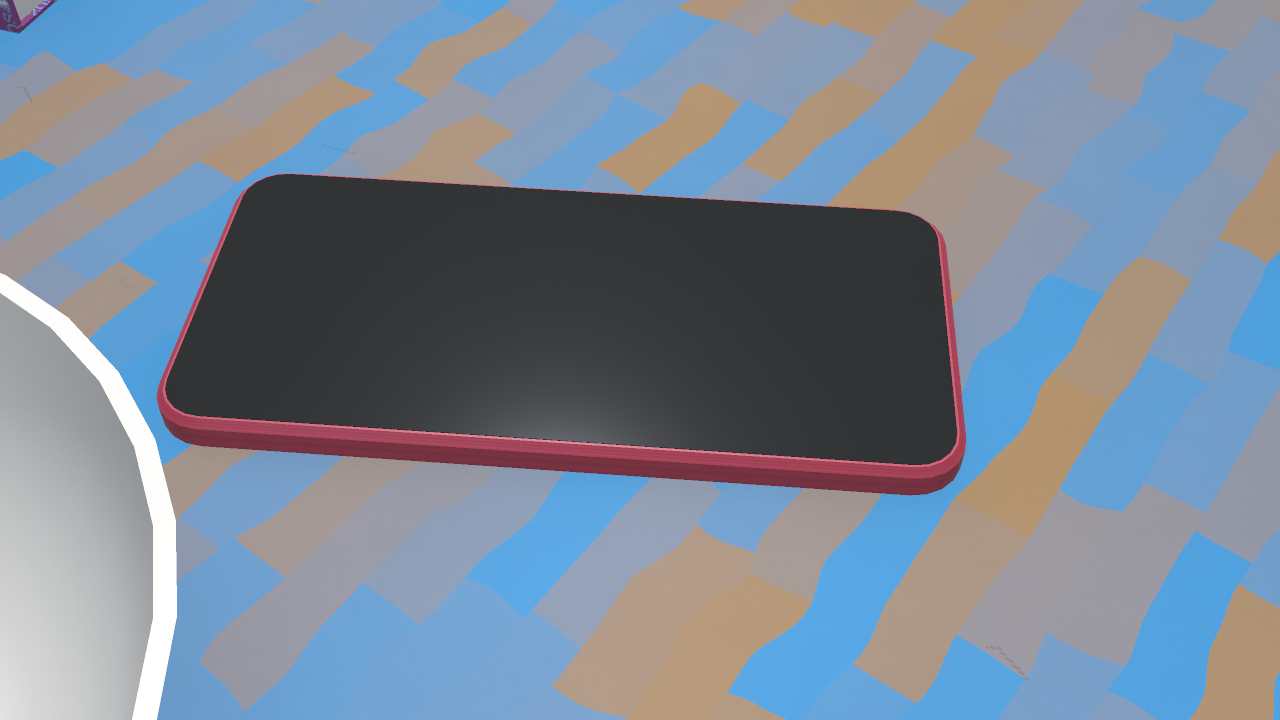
**closer to camera: the point at (1208, 55) or the phone @ (575, 335)?
a. the point at (1208, 55) b. the phone @ (575, 335)**
b. the phone @ (575, 335)

**closer to camera: the point at (350, 348) or the point at (479, 26)?
a. the point at (350, 348) b. the point at (479, 26)**
a. the point at (350, 348)

**closer to camera: the point at (38, 629) or the point at (672, 297)?
a. the point at (672, 297) b. the point at (38, 629)**
b. the point at (38, 629)

**closer to camera: the point at (1026, 686) or the point at (96, 340)?
a. the point at (96, 340) b. the point at (1026, 686)**
b. the point at (1026, 686)

**Could you work out the distance between the phone @ (575, 335) and the point at (672, 297)?
a. 0.036 m b. 0.091 m c. 0.057 m d. 0.022 m**
d. 0.022 m

**Give an estimate of the distance between the point at (350, 348) and the point at (38, 629).
a. 0.080 m b. 0.133 m**
a. 0.080 m

**Give the 3D distance separating the point at (1026, 686) and the point at (1208, 55).
a. 0.329 m b. 0.200 m**
b. 0.200 m

